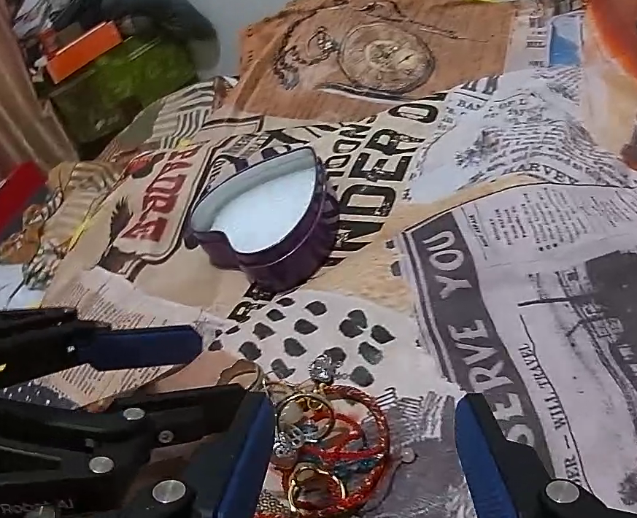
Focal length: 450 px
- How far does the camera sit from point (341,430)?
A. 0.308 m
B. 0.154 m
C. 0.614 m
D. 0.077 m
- B.
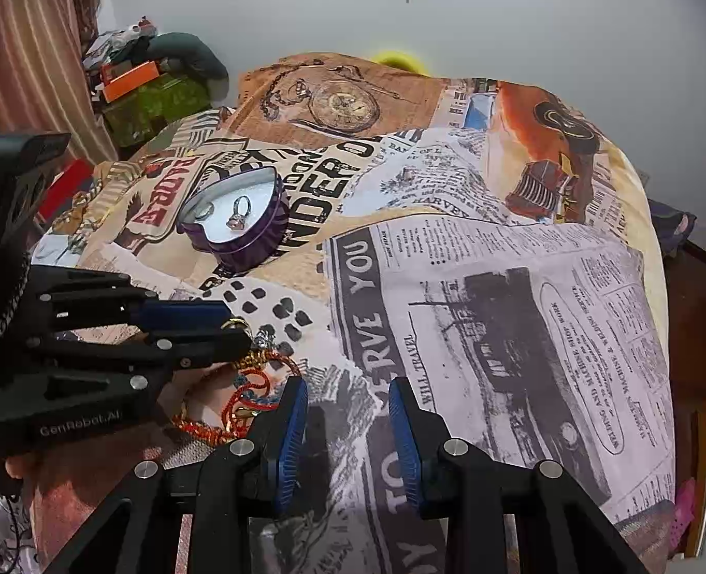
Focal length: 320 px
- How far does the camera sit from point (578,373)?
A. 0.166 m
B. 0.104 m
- A.
